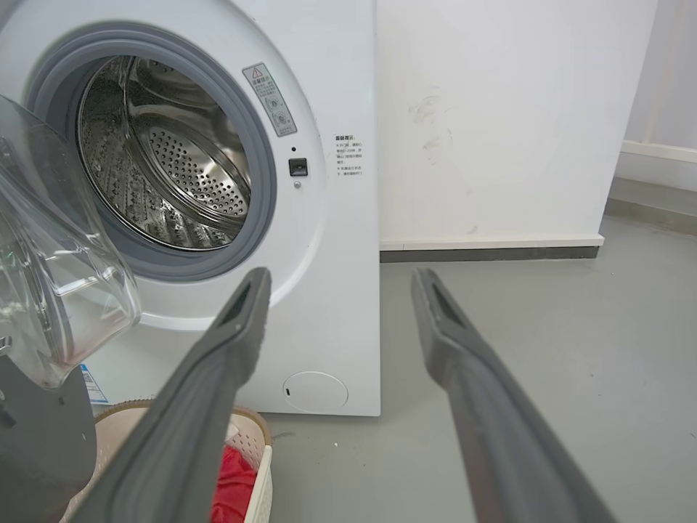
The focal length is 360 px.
Query: the depth at the drum at (177,160)?
Result: About 82.7 cm
Query: how far away is the drum at (177,160) from the spot at (524,54)
Result: About 86.8 cm
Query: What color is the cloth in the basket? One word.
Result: Red
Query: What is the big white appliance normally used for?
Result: It is used for washing clothes.
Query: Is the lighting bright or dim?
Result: Bright and even
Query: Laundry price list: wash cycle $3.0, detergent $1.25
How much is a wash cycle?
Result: $3.0
